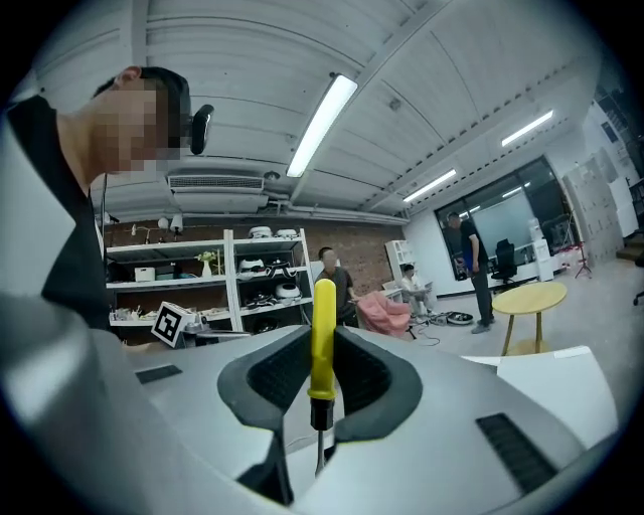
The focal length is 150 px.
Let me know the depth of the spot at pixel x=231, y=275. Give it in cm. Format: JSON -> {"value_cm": 164}
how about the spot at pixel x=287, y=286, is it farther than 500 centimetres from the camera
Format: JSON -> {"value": false}
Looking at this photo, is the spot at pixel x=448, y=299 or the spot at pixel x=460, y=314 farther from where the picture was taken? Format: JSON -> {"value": "spot at pixel x=448, y=299"}
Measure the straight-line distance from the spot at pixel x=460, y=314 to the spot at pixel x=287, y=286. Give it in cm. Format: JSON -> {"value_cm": 297}
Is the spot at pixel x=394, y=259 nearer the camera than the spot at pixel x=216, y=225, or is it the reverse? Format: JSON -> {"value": "spot at pixel x=216, y=225"}
